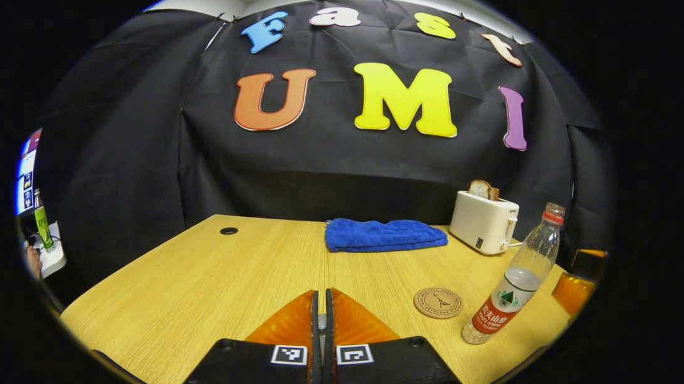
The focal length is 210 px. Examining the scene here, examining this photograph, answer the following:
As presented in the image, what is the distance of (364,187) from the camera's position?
615 millimetres

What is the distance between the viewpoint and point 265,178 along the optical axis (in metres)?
0.62

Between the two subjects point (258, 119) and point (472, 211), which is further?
point (258, 119)

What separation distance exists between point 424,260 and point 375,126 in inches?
18.16

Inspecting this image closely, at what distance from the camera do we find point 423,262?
40.9cm

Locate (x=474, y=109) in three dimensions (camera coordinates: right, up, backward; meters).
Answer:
(0.491, 0.359, -0.563)

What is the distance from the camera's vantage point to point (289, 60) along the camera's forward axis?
604mm

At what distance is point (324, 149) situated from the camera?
610mm

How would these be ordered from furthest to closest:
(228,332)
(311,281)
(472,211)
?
(472,211) → (311,281) → (228,332)

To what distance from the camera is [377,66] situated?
57.3 cm

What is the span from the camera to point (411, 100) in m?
0.58

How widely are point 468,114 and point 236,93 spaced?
0.85 meters

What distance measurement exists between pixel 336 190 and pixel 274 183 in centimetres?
20.6

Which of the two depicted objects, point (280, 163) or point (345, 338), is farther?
point (280, 163)

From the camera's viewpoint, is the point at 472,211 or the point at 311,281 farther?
the point at 472,211

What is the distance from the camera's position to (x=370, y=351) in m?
0.06

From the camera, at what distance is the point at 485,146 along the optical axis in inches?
22.81

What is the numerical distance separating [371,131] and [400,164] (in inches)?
5.81

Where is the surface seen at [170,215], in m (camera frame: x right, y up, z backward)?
(-0.675, -0.087, -0.575)

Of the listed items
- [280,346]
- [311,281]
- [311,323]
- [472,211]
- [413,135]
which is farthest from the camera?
[413,135]

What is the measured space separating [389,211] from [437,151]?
0.28 metres

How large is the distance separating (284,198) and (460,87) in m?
0.81

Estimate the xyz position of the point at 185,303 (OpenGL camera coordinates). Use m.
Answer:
(-0.235, -0.186, -0.187)
